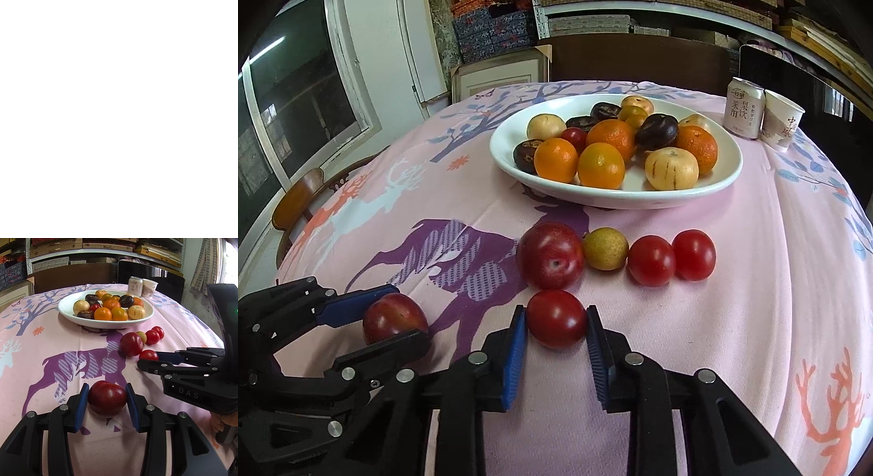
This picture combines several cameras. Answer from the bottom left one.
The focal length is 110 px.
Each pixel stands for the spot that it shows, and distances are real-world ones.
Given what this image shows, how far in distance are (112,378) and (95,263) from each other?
1.195m

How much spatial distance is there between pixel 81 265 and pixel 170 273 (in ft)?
3.403

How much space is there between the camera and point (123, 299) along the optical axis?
0.836 ft

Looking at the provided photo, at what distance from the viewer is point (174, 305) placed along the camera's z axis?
1.382ft

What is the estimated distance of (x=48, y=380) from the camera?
0.137m

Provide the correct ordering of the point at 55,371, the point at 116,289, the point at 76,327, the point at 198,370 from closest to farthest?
the point at 198,370 < the point at 55,371 < the point at 76,327 < the point at 116,289

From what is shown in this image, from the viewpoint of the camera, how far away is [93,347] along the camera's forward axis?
194mm

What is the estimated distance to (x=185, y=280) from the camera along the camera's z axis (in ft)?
3.721

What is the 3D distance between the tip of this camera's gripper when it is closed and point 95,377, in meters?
0.033

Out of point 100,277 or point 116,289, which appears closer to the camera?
point 116,289

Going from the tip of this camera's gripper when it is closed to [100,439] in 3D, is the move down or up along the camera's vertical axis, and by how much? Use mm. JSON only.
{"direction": "down", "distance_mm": 54}

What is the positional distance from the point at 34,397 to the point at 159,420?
151mm

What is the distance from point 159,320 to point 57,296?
402mm

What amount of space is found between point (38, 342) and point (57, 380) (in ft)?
0.350

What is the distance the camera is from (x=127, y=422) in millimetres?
117

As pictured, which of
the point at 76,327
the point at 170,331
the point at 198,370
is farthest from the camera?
the point at 170,331

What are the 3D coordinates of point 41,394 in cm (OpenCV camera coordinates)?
(-10.3, 5.2, 12.0)

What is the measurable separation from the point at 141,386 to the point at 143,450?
9.0cm

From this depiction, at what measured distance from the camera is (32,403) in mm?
107

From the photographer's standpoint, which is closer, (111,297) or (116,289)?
(111,297)

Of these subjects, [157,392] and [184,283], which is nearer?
[157,392]

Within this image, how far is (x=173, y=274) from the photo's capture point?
101.2cm

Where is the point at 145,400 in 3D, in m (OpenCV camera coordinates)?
(0.023, 0.037, 0.090)

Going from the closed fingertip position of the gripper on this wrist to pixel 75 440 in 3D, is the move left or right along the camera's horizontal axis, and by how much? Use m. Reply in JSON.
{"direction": "left", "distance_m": 0.031}

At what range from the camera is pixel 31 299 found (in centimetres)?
34.8

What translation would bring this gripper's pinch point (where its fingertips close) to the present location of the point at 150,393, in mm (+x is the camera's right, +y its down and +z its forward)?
(60, 14, 20)

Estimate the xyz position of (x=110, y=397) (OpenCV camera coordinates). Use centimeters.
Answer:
(-0.8, 3.6, 9.7)
